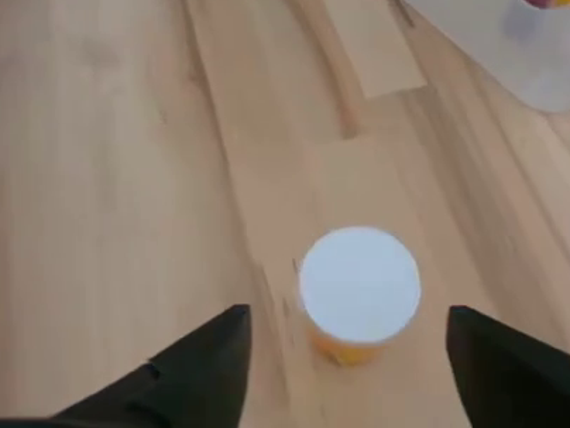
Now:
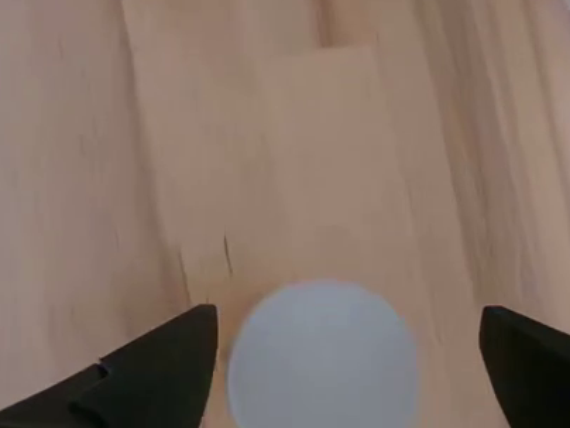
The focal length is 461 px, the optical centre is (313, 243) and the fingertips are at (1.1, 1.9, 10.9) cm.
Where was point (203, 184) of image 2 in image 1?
[275, 225]
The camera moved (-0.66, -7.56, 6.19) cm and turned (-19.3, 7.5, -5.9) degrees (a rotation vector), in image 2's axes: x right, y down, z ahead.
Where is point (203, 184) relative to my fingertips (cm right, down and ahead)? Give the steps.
Same point in image 1: (275, 225)
Lens distortion: small
With the camera's turn undone = (275, 225) rotated by (19.3, -7.5, 5.9) degrees = (218, 51)
Parallax in y = 51 - 184 = -133 px
Pixels from centre = 51 - 243 = -192 px
Depth = (focal length * move down - pixels from centre * move ahead) / parallax = (461 * (-7.56) - (-192) * 6.19) / (-133) = (-3485.16 - (-1188.48)) / (-133) = -2296.68 / (-133) = 17.3 cm
Right of the camera = (x - centre x) * depth / focal length = (203 - 313) * 17.3 / 461 = -4.1 cm
Down from the camera = (y - centre y) * depth / focal length = (184 - 243) * 17.3 / 461 = -2.2 cm
From the fingertips = (right, down, depth) - fingertips = (-4.1, -2.2, 17.3) - (1.1, 1.9, 10.9) = (-5.2, -4.1, 6.4) cm
Between the fingers? no
